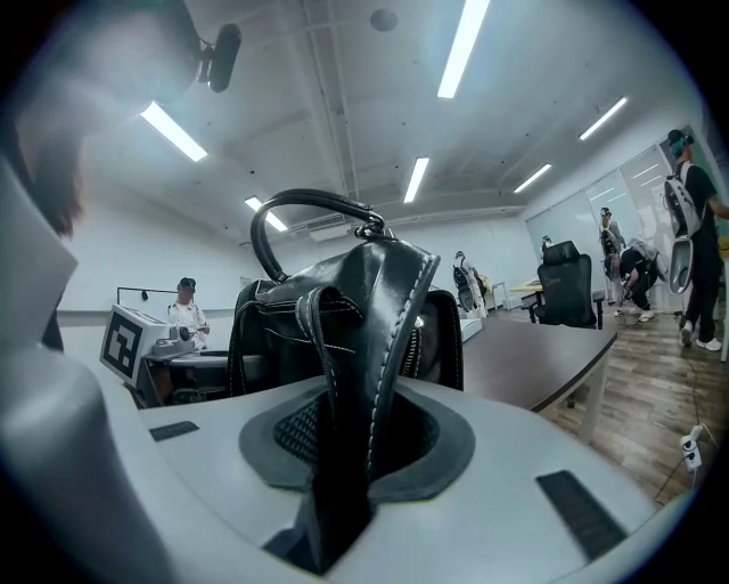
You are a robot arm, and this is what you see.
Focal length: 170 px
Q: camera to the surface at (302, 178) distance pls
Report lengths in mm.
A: About 2821 millimeters
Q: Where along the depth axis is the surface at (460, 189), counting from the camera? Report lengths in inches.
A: About 160.4 inches
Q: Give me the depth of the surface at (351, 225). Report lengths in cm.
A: About 400.1 centimeters
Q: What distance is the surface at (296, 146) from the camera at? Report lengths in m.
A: About 2.110 meters
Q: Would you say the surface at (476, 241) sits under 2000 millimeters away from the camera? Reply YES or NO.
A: NO
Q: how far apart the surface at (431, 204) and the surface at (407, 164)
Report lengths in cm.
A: About 129.7 centimeters
